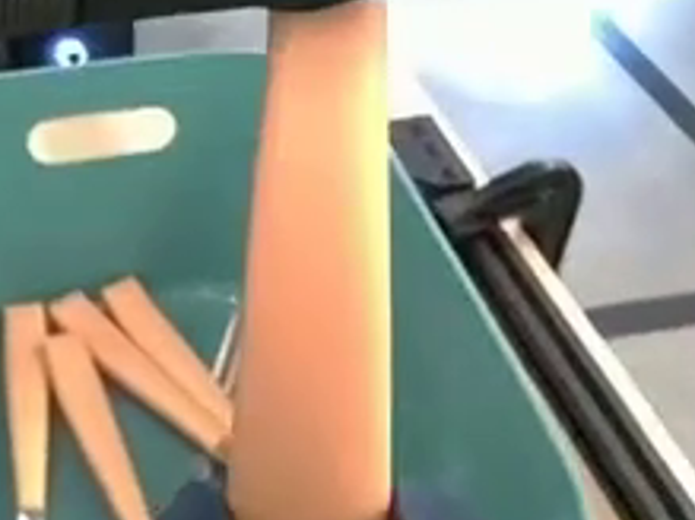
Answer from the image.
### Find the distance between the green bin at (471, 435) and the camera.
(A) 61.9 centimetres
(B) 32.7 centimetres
B

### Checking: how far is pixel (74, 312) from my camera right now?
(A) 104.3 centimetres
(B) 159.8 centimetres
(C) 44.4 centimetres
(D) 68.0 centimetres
C

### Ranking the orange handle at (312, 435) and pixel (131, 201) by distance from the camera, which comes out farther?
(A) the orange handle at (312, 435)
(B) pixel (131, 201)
B

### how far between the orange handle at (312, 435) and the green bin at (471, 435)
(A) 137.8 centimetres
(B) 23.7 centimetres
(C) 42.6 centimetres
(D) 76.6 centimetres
B

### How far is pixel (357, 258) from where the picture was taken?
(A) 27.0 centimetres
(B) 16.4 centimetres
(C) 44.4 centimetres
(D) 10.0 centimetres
D

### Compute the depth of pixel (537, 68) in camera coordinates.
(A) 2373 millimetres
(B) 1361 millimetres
A

